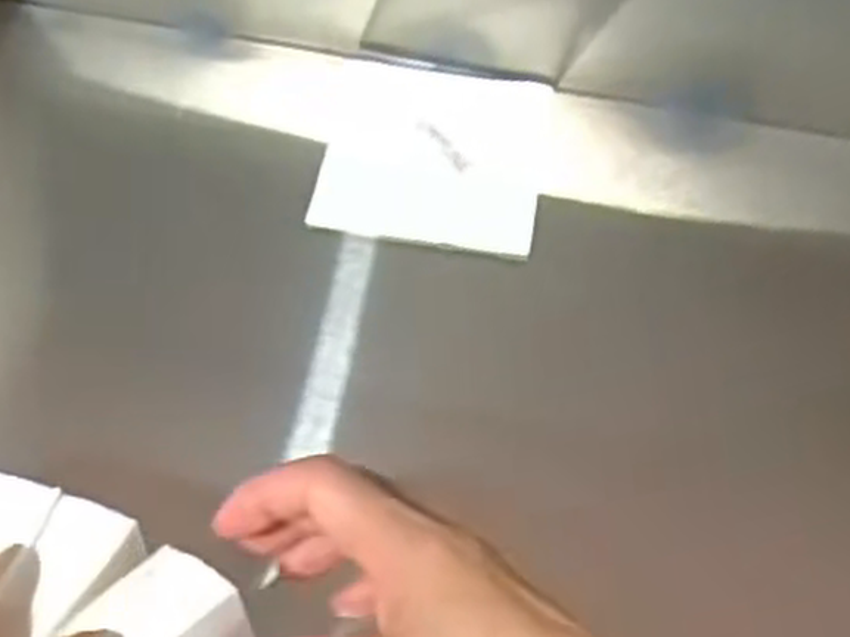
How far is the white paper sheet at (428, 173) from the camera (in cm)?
62.1
